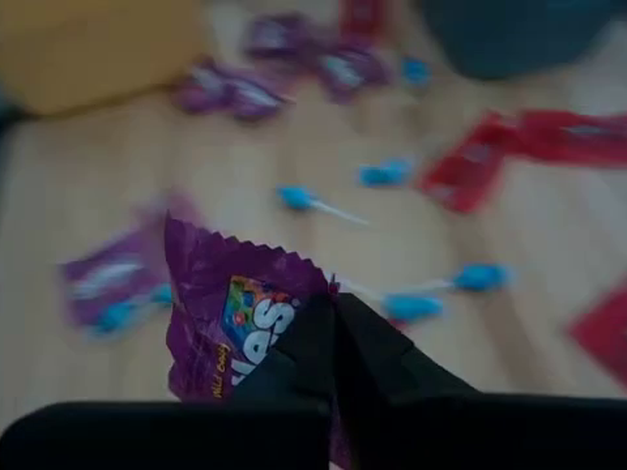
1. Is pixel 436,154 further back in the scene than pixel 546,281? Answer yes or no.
Yes
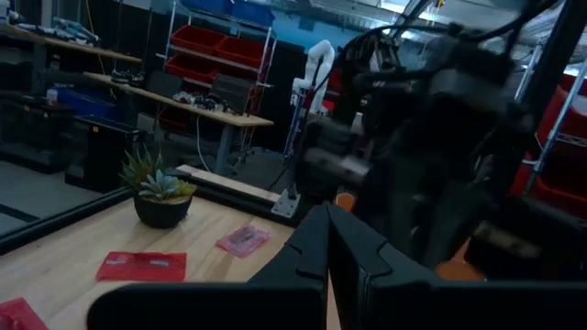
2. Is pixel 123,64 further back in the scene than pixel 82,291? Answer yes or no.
Yes
